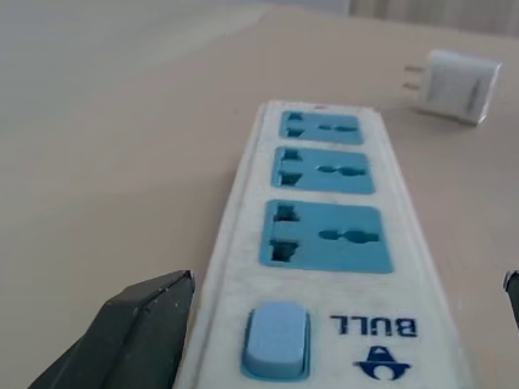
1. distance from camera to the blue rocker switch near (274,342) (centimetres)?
Maybe 8.8 centimetres.
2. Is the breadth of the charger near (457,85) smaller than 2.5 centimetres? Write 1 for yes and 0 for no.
0
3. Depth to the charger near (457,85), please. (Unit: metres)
Depth: 0.295 metres.
